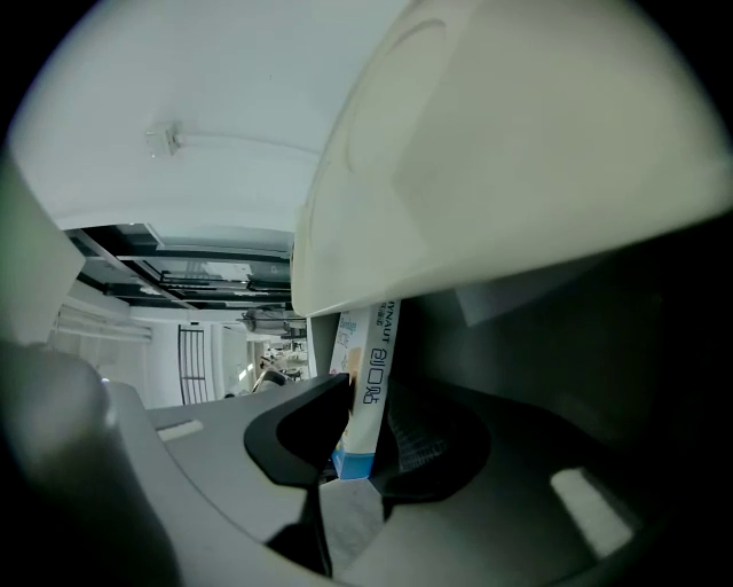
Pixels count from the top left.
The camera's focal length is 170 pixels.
Find the distance between the package located at (369, 378) and the camera. A rough figure will do. Say it as you would aloud.
Answer:
Ten centimetres.
Say whether point (380, 174) sits closer to the lens than point (282, 261) does. True or false?
Answer:
True.
So how far away from us is point (300, 172) in this picture? A rough figure will do. Say it as you would aloud.
Answer:
Forty-three centimetres.
Estimate the distance from the camera to point (496, 351). A rough figure will do. Say it as you would aloud.
Answer:
Eight centimetres.
Need to know how much deeper point (297, 170) is than point (447, 192). A rough figure will do. Say it as you would aloud.
Answer:
Thirty-nine centimetres.
